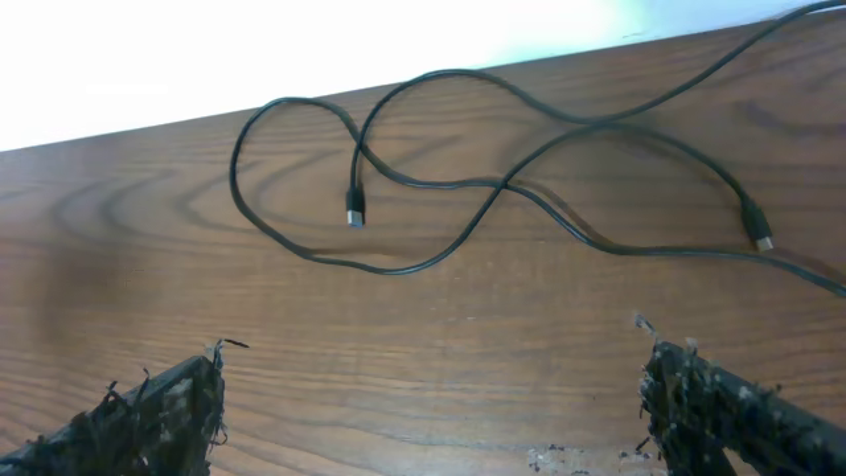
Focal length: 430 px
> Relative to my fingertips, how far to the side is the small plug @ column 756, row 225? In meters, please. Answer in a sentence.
To line the gripper up with the small plug @ column 756, row 225, it needs to move 0.214 meters to the right.
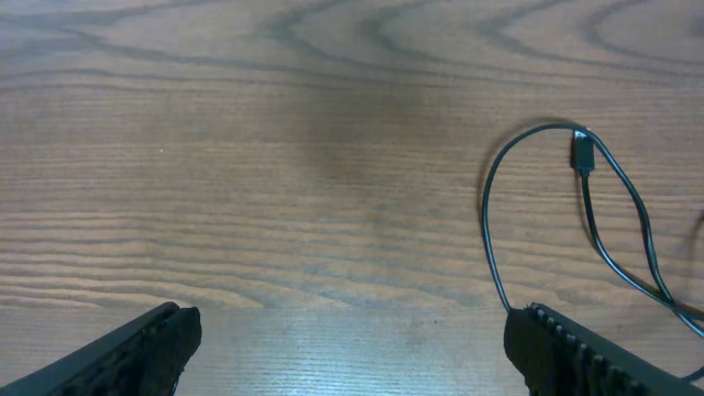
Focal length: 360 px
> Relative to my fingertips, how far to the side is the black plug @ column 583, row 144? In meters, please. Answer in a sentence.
To line the gripper up with the black plug @ column 583, row 144, it needs to move 0.201 meters to the right.
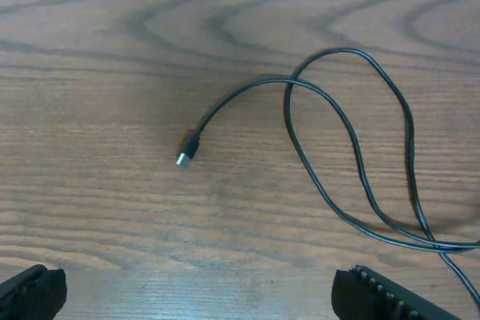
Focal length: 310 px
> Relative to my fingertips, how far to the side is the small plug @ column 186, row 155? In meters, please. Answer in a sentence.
To line the gripper up with the small plug @ column 186, row 155, it needs to move 0.014 meters to the left.
